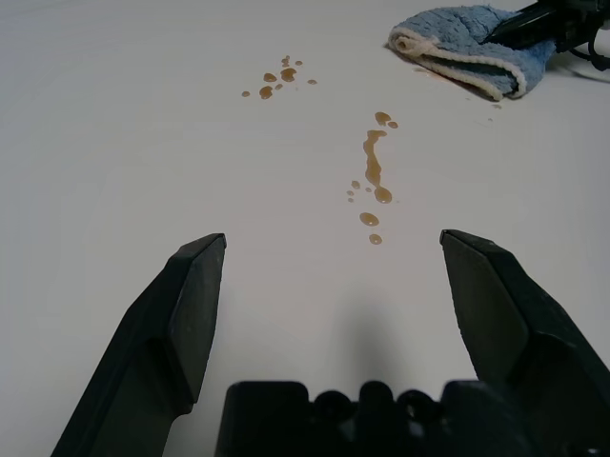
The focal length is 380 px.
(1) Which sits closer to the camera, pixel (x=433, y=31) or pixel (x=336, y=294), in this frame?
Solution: pixel (x=336, y=294)
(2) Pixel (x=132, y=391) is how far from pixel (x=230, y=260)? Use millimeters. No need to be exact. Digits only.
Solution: 126
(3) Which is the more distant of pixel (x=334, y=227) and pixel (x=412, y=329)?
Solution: pixel (x=334, y=227)
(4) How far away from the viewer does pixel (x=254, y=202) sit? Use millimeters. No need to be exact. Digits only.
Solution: 227
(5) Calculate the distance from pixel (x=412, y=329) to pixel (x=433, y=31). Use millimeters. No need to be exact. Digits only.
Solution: 317
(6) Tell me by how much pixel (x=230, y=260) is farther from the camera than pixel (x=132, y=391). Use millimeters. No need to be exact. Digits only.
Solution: 125
